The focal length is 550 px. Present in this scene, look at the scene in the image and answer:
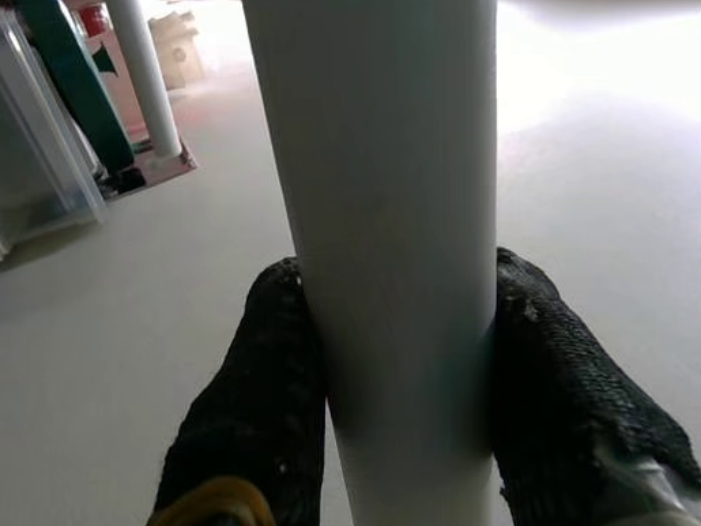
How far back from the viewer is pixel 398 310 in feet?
0.23

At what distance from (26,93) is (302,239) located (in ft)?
2.54

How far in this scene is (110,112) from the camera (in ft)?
2.59

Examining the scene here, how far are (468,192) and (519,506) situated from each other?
0.121ft

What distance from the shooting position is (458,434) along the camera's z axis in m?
0.08

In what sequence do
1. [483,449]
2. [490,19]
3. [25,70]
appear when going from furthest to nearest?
[25,70] → [483,449] → [490,19]

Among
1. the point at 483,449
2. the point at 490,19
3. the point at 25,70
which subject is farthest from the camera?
the point at 25,70

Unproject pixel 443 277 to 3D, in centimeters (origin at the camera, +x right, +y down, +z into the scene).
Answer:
(1.1, 0.2, 6.7)

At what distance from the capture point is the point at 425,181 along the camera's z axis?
61 mm

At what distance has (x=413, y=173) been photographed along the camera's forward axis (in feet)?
0.20

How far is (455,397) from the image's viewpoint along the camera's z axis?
0.08 m

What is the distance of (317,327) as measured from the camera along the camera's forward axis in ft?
0.25

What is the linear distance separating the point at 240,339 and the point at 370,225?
22mm

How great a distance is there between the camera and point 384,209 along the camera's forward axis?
0.06m

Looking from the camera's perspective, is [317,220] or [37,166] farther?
[37,166]

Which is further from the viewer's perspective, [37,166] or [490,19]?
[37,166]

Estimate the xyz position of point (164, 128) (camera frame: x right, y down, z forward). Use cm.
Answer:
(-20.5, -14.7, 60.0)

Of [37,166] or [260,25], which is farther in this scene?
[37,166]

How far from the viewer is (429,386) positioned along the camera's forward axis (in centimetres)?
7.6

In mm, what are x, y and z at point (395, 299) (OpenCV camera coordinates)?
(5, 4, 69)

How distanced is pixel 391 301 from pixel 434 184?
0.053 feet

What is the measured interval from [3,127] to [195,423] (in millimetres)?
799
